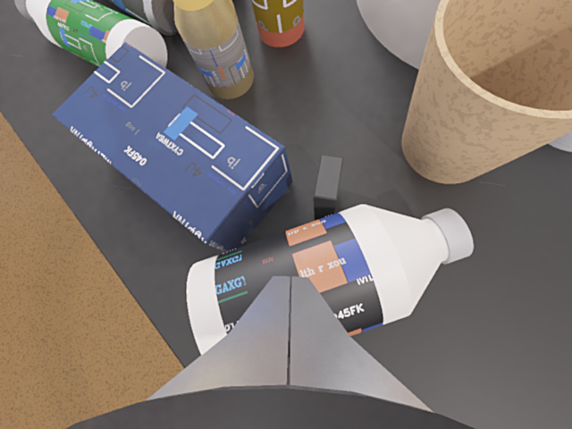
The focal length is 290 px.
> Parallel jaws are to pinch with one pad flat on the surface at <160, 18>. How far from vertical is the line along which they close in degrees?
90
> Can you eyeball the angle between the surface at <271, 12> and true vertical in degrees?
0
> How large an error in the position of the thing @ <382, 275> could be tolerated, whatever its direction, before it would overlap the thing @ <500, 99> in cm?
2.8
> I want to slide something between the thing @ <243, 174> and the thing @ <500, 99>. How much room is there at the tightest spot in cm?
8.0
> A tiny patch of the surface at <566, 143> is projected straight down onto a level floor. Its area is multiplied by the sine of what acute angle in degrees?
0
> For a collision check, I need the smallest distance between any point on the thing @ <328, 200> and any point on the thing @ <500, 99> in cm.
5.0
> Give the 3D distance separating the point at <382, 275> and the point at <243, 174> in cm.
9.4
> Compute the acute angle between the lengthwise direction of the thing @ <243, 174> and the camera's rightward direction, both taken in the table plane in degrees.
38
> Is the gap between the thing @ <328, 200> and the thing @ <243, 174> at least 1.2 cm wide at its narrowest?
yes
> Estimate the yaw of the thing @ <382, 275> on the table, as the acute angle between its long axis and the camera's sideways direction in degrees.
19
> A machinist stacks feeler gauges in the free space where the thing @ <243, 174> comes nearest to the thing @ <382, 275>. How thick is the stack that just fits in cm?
0.4
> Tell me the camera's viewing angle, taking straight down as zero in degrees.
17
